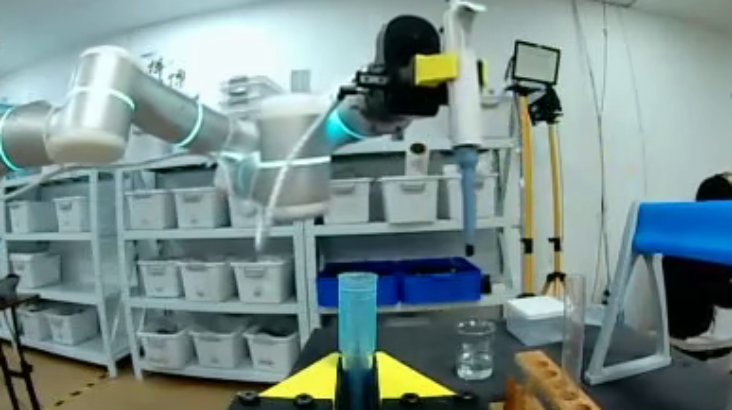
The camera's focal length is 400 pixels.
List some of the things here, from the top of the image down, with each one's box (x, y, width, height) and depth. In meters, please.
white storage bin: [444, 172, 53, 51], 1.999 m
white storage bin: [380, 176, 61, 47], 1.972 m
white storage bin: [323, 178, 50, 45], 2.092 m
white storage bin: [174, 187, 55, 42], 2.157 m
white storage bin: [127, 189, 49, 42], 2.150 m
white storage bin: [53, 196, 38, 36], 2.149 m
white storage bin: [8, 200, 49, 34], 2.202 m
white storage bin: [8, 251, 53, 38], 2.266 m
white storage bin: [231, 257, 62, 45], 2.076 m
blue plastic bin: [397, 257, 85, 47], 1.972 m
white storage bin: [138, 259, 44, 40], 2.208 m
white storage bin: [180, 261, 55, 41], 2.119 m
blue plastic bin: [316, 261, 83, 47], 2.361 m
white storage bin: [505, 295, 59, 53], 0.683 m
white storage bin: [44, 304, 54, 42], 2.253 m
glass beaker: [456, 319, 40, 63], 0.573 m
white box: [191, 329, 57, 39], 2.125 m
white box: [138, 329, 55, 41], 2.109 m
white storage bin: [246, 329, 55, 47], 2.106 m

